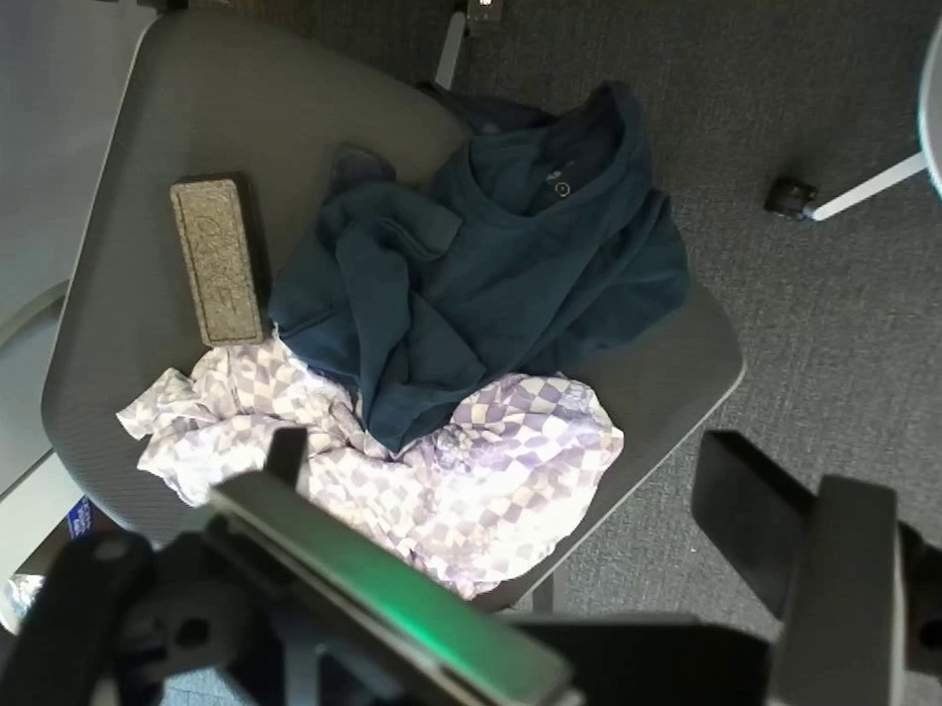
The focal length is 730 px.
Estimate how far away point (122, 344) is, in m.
0.59
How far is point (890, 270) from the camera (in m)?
1.19
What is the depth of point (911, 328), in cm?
121.7
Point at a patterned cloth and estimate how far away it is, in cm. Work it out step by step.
Location: (468, 501)
Opposite edges: (133, 436), (590, 498)
Span in pixels = sqrt((590 - 133)^2 + (498 - 436)^2) = 461 px
Physical span: about 37.1 cm
Depth = focal length * physical span / span in pixels = 730 * 37.1 / 461 = 58.7 cm
